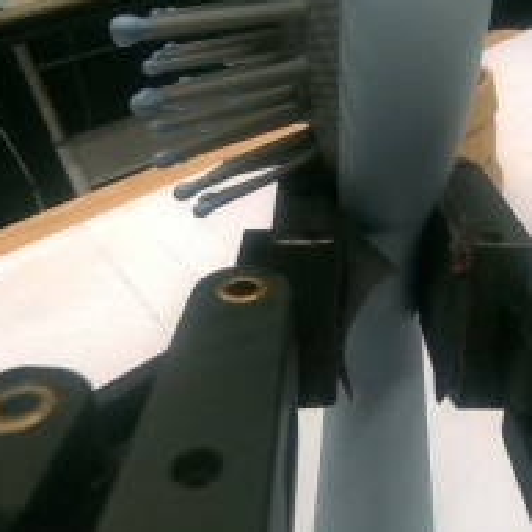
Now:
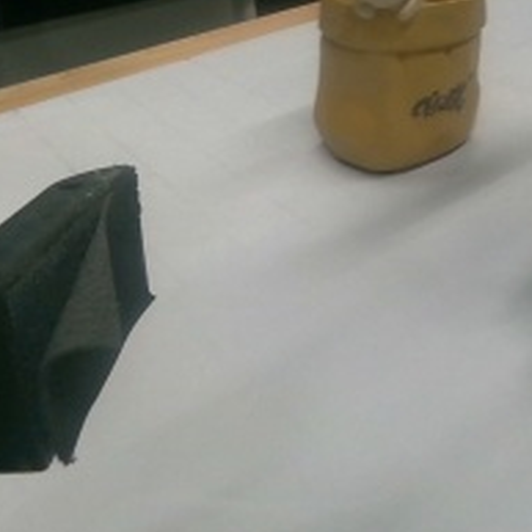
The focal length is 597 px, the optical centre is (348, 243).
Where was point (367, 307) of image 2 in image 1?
hidden
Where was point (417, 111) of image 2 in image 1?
hidden
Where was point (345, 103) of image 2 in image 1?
hidden
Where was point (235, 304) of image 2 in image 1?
hidden
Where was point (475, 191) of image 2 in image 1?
hidden
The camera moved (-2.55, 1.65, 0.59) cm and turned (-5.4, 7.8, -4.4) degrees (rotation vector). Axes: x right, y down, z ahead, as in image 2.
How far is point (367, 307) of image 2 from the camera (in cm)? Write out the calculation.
Same point in image 1: hidden, so can't triangulate
Estimated depth ≈ 21.6 cm
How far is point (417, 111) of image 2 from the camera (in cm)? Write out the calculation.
Same point in image 1: hidden, so can't triangulate
Estimated depth ≈ 27.0 cm
